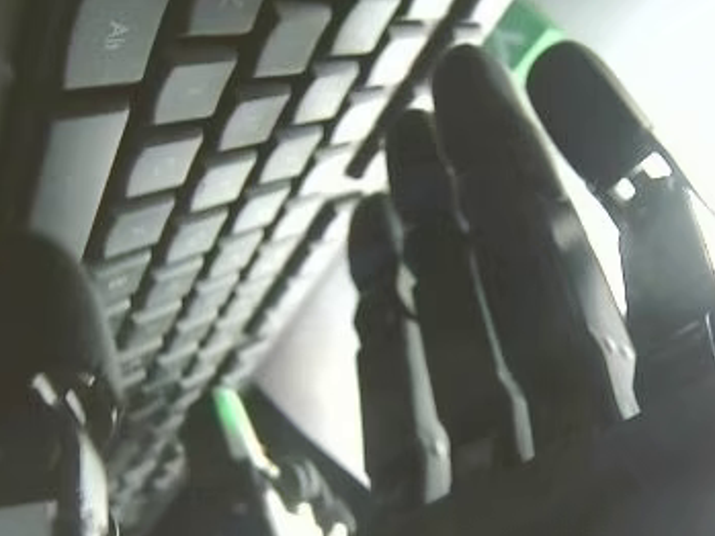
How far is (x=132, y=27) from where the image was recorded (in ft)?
0.37

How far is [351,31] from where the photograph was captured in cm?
15.3

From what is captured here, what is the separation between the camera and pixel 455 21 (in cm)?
18.7

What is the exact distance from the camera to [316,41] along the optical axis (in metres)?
0.15

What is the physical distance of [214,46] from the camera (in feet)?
0.43

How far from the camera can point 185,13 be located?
0.392 ft

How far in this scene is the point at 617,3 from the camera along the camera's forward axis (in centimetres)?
41.9

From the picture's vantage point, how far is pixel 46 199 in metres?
0.13
